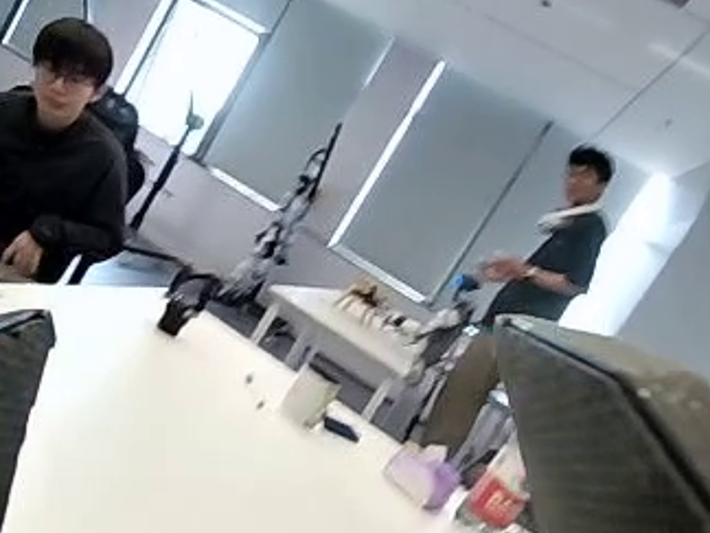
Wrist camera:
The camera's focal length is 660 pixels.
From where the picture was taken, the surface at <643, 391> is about 6.7 cm away.
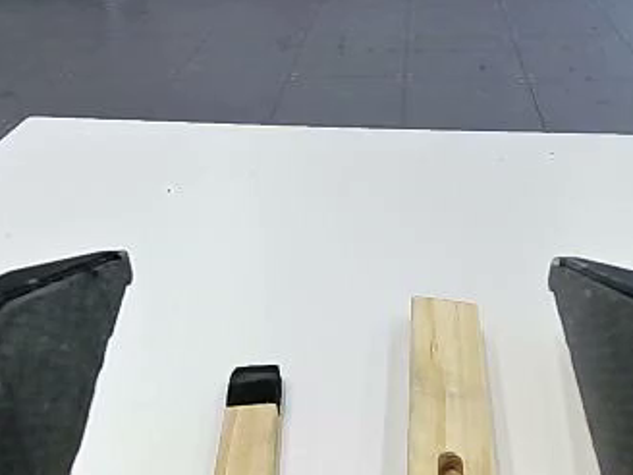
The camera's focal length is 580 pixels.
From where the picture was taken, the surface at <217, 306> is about 34.7 cm away.
